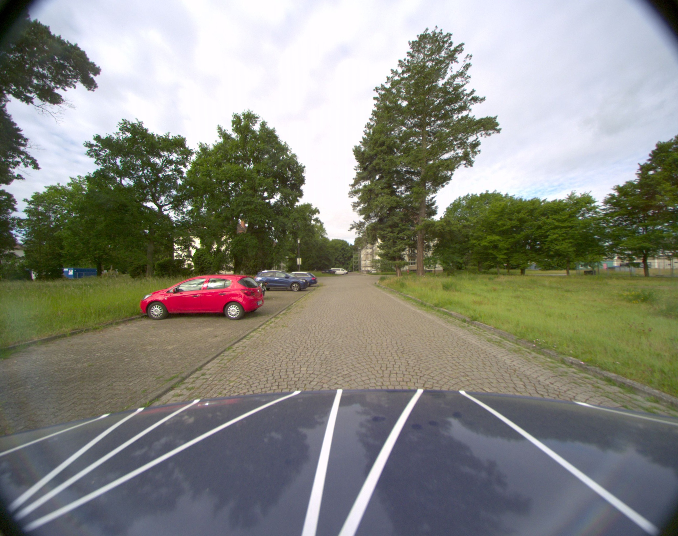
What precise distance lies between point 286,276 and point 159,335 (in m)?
11.7

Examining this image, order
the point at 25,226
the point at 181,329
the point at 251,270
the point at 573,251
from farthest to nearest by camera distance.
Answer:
the point at 251,270
the point at 25,226
the point at 573,251
the point at 181,329

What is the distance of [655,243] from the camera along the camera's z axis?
1826 cm

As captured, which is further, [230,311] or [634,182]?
[634,182]

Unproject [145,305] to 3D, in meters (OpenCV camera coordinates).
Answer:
(-6.27, 1.12, 7.67)

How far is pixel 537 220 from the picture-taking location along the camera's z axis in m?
31.9

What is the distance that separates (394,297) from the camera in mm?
14630

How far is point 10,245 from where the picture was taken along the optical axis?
34004 mm

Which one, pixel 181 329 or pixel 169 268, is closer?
pixel 181 329

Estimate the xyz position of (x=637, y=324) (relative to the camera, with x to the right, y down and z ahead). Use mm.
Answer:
(7812, 1401, 6252)

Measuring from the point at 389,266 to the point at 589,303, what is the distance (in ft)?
164

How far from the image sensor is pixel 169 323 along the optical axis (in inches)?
314

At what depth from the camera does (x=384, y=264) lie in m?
59.5

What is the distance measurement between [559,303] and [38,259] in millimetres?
57435

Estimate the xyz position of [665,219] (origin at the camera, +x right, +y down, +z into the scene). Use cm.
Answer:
(2587, -407, 1893)

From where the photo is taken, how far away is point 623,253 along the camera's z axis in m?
21.1

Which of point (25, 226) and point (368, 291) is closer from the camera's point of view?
point (368, 291)

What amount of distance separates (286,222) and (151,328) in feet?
102

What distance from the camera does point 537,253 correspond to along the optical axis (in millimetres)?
36277

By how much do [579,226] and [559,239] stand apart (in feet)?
6.83

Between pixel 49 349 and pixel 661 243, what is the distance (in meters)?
37.0

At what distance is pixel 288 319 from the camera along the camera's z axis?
8526 mm

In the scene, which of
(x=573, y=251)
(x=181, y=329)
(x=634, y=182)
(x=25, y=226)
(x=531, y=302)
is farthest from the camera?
(x=25, y=226)
